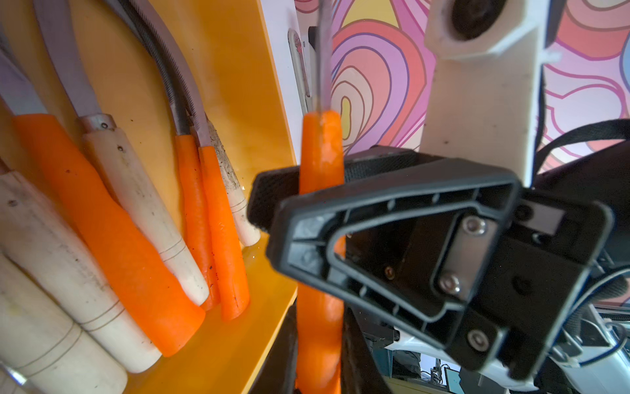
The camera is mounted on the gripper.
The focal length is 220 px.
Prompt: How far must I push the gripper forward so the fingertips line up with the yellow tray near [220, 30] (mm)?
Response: About 187 mm.

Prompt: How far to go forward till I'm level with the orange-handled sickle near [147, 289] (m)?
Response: Approximately 0.035 m.

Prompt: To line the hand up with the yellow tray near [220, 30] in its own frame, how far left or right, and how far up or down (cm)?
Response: To line the gripper up with the yellow tray near [220, 30] in its own frame, it should move 8.9 cm to the left and 12.3 cm up.

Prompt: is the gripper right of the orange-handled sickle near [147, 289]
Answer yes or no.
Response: Yes.

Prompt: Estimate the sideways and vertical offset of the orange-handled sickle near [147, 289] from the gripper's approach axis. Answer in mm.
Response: Move 104 mm to the left and 23 mm down.

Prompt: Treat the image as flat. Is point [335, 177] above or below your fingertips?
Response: In the image, point [335, 177] is above the fingertips.

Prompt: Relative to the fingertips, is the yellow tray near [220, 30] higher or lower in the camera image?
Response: The yellow tray near [220, 30] is higher in the camera image.

